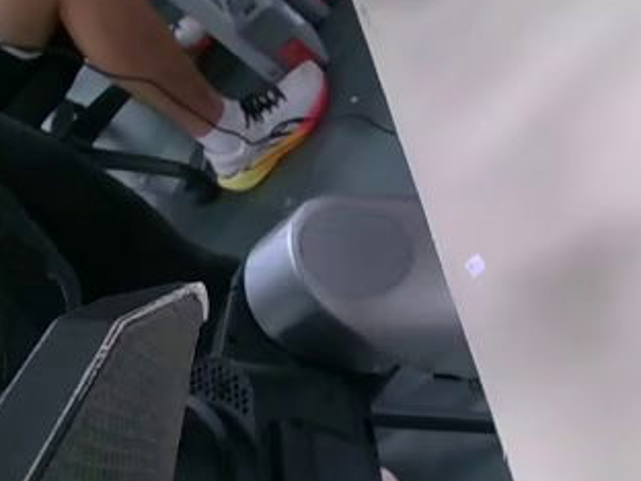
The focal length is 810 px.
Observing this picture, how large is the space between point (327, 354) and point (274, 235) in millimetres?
57

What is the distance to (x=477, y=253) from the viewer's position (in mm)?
191

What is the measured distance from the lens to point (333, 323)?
32.9 centimetres

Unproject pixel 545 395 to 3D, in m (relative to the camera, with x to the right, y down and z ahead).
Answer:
(0.043, 0.030, 0.149)

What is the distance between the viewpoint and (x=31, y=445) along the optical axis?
67mm

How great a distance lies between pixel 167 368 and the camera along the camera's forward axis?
9.4 cm

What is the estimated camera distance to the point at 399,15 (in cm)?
25.9

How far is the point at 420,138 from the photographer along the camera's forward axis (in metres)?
0.24

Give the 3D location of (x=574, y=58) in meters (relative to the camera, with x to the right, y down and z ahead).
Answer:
(0.061, -0.044, 0.189)

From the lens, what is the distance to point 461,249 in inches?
7.88

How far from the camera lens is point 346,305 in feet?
1.07

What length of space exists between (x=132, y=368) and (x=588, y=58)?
0.467 feet

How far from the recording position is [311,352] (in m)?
0.35

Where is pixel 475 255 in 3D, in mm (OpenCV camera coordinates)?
(38, 4, 191)
